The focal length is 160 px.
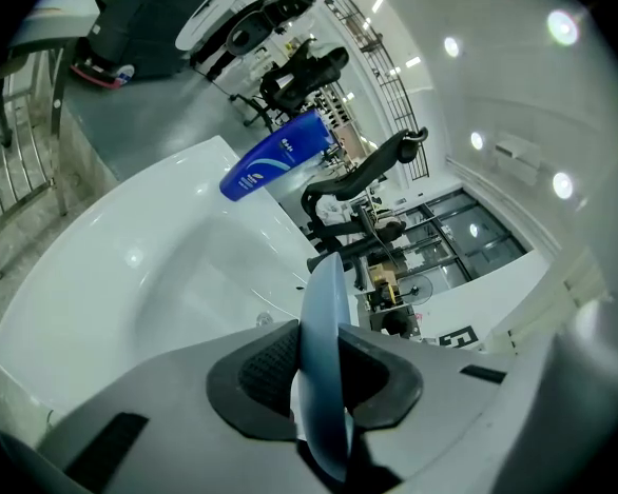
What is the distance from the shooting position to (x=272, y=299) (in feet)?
1.152

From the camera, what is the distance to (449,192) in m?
4.294

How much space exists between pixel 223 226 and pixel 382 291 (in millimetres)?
3374

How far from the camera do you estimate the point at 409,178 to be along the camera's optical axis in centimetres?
502.7

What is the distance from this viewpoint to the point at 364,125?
4.101 metres

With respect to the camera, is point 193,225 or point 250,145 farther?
point 250,145

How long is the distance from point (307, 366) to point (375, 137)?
5911 mm

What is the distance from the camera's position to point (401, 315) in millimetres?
2535

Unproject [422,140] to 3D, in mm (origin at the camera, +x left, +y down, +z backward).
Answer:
(-598, -563, -646)

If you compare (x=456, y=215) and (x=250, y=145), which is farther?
(x=456, y=215)

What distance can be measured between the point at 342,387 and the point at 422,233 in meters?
5.389

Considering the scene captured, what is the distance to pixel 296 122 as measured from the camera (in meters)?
0.161

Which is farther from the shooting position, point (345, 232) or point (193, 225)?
point (345, 232)

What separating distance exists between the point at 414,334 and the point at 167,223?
10.522 feet

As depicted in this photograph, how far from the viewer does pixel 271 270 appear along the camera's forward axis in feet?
1.061

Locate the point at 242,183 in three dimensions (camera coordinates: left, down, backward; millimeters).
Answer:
(99, -94, -218)

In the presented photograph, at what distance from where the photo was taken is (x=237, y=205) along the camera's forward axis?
0.831ft
